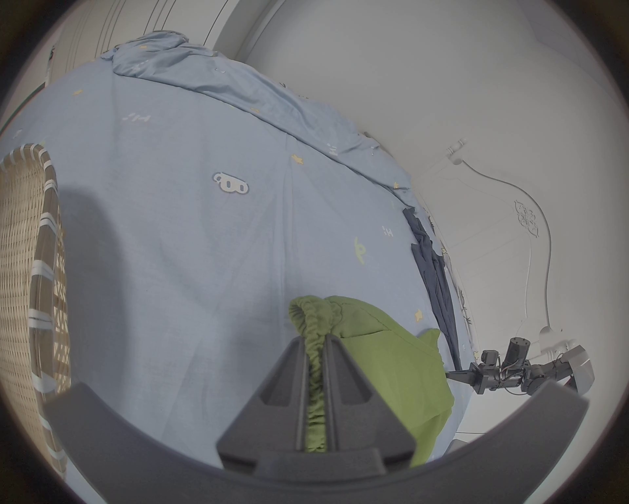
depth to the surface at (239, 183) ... 9 inches.
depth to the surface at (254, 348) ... 6 inches.
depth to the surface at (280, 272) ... 8 inches.
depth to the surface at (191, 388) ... 4 inches.
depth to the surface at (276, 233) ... 9 inches.
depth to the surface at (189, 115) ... 8 inches.
